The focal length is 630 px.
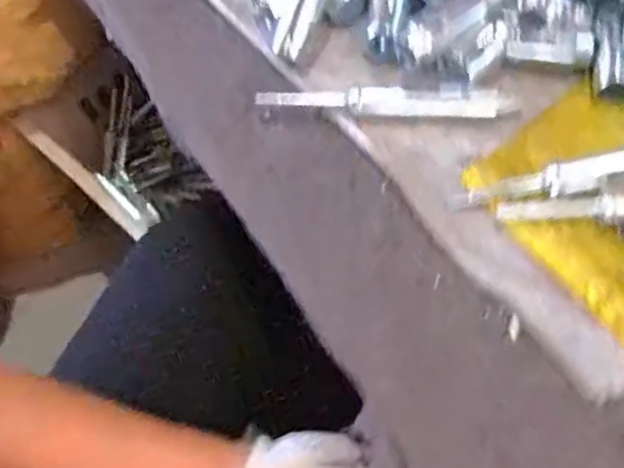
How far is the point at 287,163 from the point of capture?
0.381m

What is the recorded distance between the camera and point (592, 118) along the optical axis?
1.204ft

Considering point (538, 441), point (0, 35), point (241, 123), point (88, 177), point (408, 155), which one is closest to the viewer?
point (538, 441)

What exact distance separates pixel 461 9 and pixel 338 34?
8.3 centimetres

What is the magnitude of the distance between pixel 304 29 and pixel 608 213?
0.212 meters

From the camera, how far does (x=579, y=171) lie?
0.323 m

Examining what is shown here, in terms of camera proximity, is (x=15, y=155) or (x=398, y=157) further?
(x=15, y=155)

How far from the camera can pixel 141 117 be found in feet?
2.934

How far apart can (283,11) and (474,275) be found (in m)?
0.208

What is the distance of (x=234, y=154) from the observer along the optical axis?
39.7 cm

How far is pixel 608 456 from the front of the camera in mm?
284

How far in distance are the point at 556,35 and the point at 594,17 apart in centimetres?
2.8

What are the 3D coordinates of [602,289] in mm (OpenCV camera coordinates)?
(149, 29, 311)

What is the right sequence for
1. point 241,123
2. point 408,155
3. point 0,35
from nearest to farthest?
point 408,155
point 241,123
point 0,35

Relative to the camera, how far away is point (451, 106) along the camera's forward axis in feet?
1.214

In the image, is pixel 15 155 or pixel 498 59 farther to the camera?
pixel 15 155

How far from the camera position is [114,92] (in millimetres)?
857

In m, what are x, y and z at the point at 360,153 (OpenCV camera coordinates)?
(0.029, -0.047, 0.371)

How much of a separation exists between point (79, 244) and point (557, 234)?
0.883 metres

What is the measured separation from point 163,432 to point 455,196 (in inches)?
9.30

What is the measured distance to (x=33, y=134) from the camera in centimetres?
77.5

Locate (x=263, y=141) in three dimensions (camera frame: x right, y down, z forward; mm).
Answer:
(-29, -56, 392)

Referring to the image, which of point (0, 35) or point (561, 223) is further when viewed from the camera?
point (0, 35)
